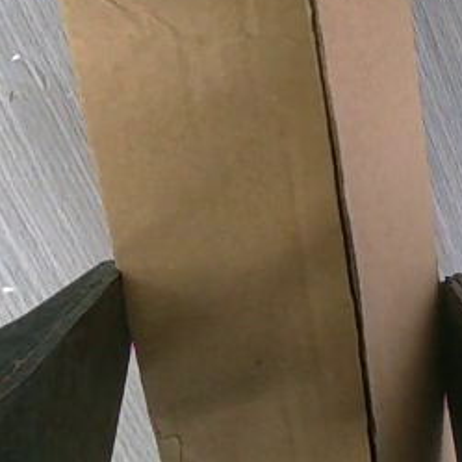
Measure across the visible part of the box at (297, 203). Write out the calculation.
True size ~ 5.9 cm
Edges: (111, 226), (430, 188)
Size in pixels = sqrt((430 - 111)**2 + (226 - 188)**2) = 321 px
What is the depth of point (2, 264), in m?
0.297
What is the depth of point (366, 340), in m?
0.111
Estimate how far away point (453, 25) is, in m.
0.335
